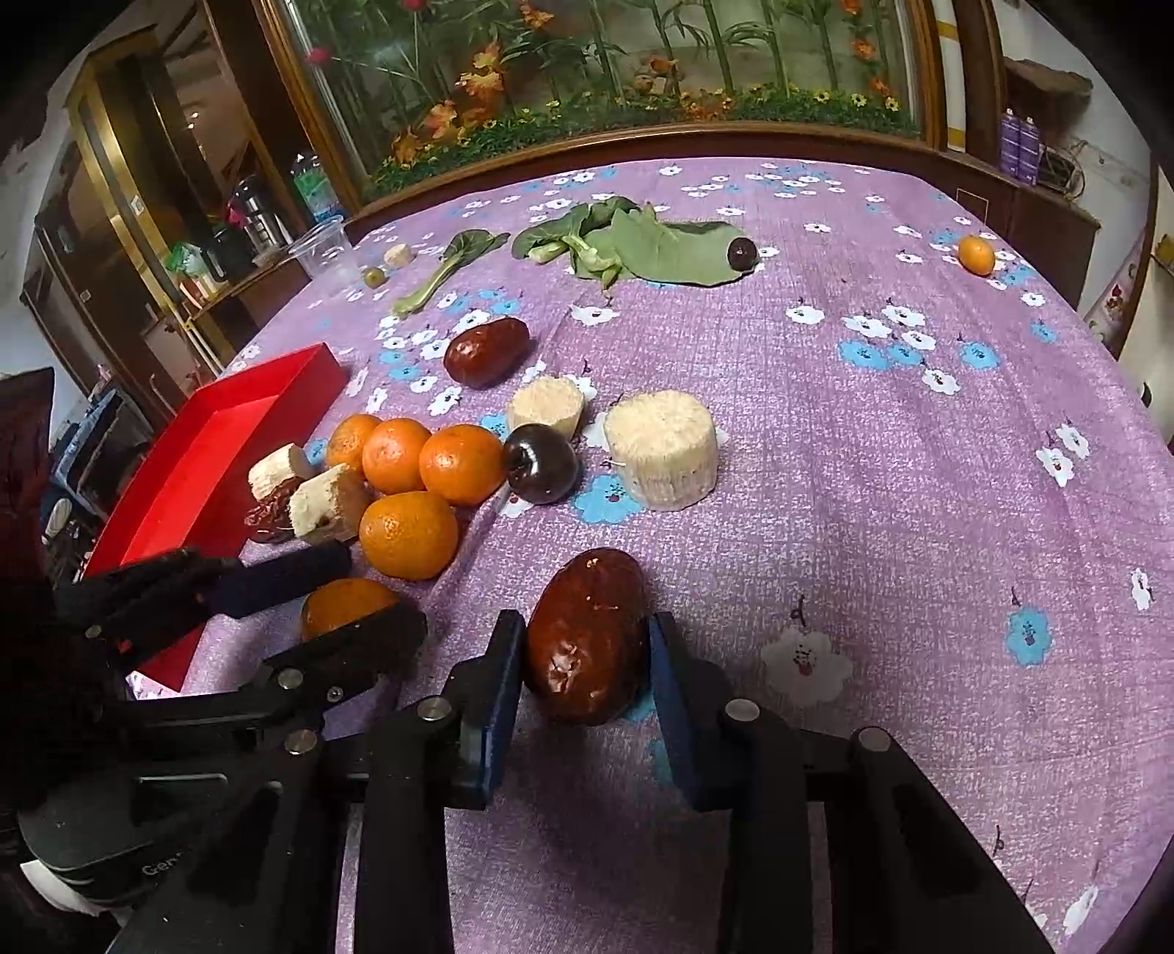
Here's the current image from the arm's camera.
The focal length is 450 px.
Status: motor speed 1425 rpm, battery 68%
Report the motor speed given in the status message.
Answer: 1425 rpm
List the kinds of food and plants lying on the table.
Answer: small oranges, reddish-brown dates, dark round fruits, pale cut chunks, green leaves
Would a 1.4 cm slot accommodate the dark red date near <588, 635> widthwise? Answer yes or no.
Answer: no
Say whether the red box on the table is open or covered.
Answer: open
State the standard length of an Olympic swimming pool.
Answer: 50 metres
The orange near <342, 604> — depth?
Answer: 13.1 cm from the camera.
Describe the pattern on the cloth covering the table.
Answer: white and blue flowers
